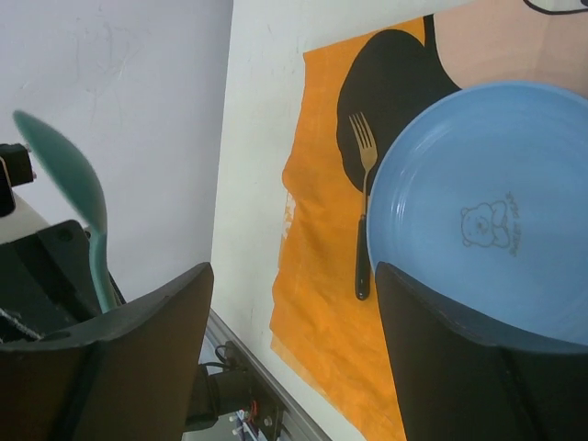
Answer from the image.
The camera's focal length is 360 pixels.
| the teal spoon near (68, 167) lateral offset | left by 6.5 centimeters |
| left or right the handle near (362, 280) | right |
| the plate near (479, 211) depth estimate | 26.7 centimeters |
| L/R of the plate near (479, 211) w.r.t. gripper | right |
